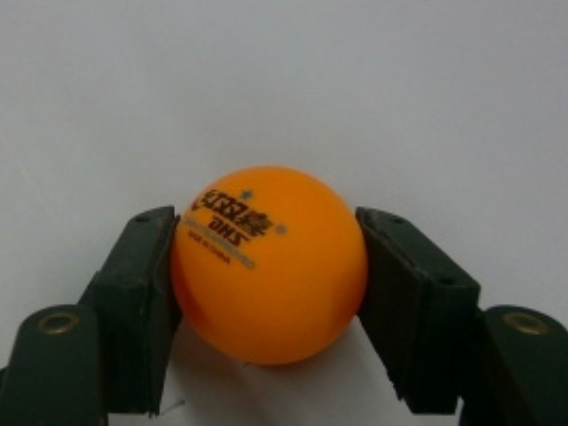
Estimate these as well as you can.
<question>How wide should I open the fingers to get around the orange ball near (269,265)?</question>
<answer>About 3.1 centimeters, judging by the image.</answer>
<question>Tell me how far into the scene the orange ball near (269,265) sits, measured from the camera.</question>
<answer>6.3 centimeters.</answer>
